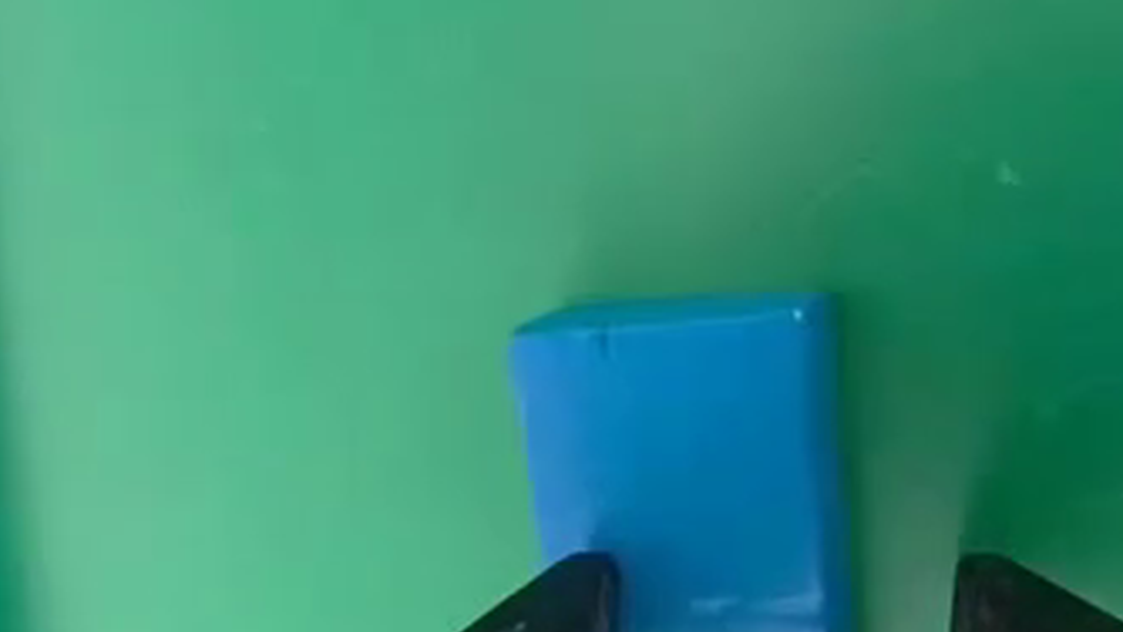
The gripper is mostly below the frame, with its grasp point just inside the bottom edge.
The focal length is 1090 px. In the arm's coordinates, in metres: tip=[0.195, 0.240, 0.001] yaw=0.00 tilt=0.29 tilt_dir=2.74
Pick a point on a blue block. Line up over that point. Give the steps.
Blue block: at (670, 482)
Going straight down, the gripper lands at: (798, 614)
Gap right in the picture ≈ -0.011 m
Gap up in the picture ≈ 0.015 m
Picture right, in the arm's axes = (cos(yaw), sin(yaw)) = (cos(0.00), sin(0.00)) = (1.000, 0.000)
Picture up, in the arm's axes = (-sin(yaw), cos(yaw)) = (0.000, 1.000)
Move = gap right × picture right + gap up × picture up = -0.011 × (1.000, 0.000) + 0.015 × (0.000, 1.000) = (-0.011, 0.015) m
Goal = tip + move = (0.195, 0.240) + (-0.011, 0.015) = (0.184, 0.255) m
Distance to move = √((-0.011)² + 0.015²) = 0.019 m
Lined up already (within 0.02 m)? 0.019 < 0.02, so yes
